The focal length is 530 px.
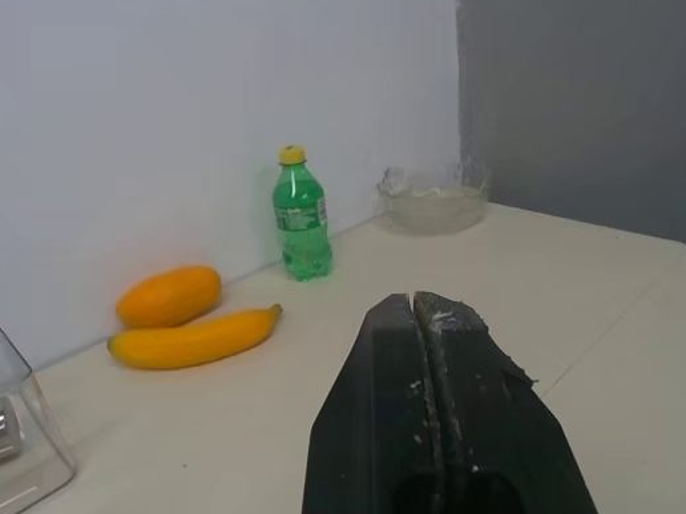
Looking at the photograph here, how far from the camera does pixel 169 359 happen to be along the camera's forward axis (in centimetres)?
51.0

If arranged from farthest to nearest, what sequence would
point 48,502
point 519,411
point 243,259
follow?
point 243,259, point 48,502, point 519,411

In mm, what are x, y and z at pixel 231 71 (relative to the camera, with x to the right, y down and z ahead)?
(-124, -210, 599)

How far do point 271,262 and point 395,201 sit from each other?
19.0cm

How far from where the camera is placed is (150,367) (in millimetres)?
518

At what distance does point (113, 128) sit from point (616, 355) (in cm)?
52.1

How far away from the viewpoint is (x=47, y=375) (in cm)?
54.0

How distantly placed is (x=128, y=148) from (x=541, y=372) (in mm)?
455

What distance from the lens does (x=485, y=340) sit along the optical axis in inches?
2.97

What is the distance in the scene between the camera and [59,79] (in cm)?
49.7

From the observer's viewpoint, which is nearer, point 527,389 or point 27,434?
point 527,389

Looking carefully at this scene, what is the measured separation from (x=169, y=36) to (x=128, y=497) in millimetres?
434

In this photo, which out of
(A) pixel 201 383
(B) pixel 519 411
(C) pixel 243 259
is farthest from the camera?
(C) pixel 243 259

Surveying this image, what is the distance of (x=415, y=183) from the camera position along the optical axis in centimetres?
83.2

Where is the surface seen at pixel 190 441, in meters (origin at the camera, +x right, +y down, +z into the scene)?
(-0.122, 0.149, 0.426)

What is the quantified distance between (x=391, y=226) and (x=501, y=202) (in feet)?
0.699

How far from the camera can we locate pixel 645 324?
47.4 centimetres

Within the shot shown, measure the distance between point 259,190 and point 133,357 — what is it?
25.2cm

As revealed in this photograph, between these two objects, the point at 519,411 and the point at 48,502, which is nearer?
the point at 519,411

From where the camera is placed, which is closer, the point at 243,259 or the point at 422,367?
the point at 422,367

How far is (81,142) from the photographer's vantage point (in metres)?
0.521

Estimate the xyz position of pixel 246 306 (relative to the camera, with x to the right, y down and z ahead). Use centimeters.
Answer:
(-11.0, 5.7, 61.2)

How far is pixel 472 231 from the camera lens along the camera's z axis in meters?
0.719
